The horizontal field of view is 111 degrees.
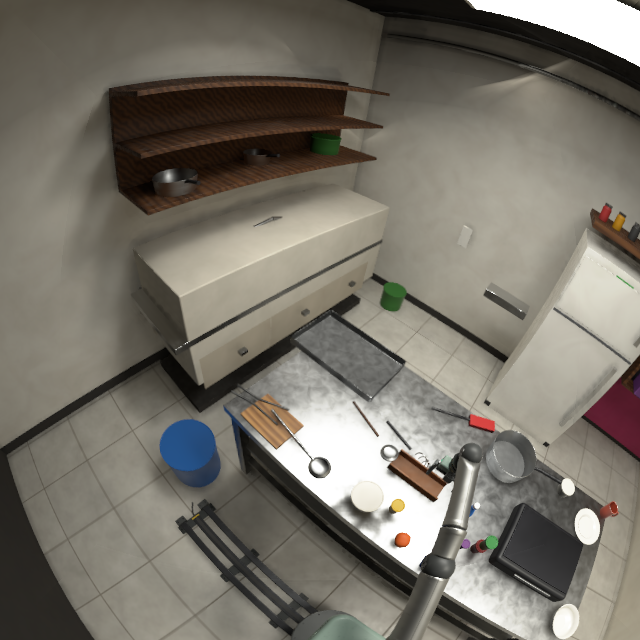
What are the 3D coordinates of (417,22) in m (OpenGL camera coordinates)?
(0.903, 2.756, -2.100)

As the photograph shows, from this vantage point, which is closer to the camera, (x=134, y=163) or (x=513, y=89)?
(x=134, y=163)

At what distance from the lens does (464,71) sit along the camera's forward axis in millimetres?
2132

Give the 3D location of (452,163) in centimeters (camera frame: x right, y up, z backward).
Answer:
(123.3, 145.7, -268.3)

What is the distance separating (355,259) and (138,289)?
1814mm

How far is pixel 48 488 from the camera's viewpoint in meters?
1.63

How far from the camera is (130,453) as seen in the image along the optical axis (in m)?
2.02

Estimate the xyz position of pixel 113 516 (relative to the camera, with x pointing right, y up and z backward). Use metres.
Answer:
(-1.388, -1.321, -1.651)

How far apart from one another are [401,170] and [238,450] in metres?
2.93

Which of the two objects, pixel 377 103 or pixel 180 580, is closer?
pixel 180 580

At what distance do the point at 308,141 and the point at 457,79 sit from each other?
1484mm

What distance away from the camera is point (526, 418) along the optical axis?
2.50 metres

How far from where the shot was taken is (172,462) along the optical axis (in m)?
1.73

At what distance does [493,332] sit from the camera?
3.18 m

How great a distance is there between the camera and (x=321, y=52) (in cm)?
210.9

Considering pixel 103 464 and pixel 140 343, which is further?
pixel 140 343

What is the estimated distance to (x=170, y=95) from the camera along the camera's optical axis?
1.49m

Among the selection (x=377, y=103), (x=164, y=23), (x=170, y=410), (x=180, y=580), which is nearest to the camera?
(x=164, y=23)

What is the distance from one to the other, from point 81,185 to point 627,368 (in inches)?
150.36

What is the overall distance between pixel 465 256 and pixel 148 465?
3323 mm

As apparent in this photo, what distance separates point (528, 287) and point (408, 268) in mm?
1352

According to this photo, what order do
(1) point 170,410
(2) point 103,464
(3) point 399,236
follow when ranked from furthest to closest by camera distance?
(3) point 399,236, (1) point 170,410, (2) point 103,464

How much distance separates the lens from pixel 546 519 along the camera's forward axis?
1.11 m
